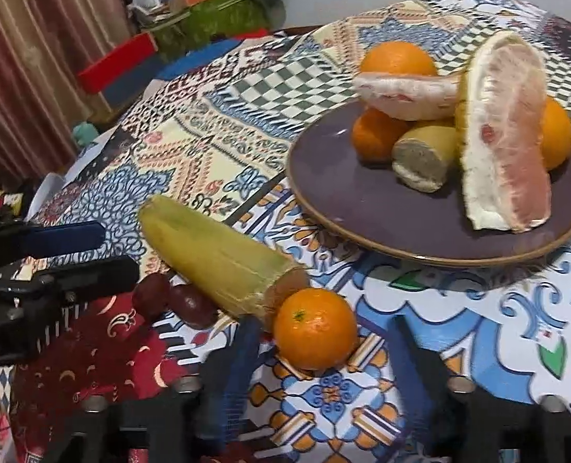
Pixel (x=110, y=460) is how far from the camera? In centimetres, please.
5.4 centimeters.

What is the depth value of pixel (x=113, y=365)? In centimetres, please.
14.3 centimeters.

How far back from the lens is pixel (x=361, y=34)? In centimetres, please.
37.0 centimeters.

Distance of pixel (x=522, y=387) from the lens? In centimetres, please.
8.9 centimeters.

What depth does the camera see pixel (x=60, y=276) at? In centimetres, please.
11.2 centimeters.

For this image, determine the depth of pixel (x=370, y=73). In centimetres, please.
17.0 centimeters.

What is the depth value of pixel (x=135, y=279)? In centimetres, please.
14.4 centimeters.

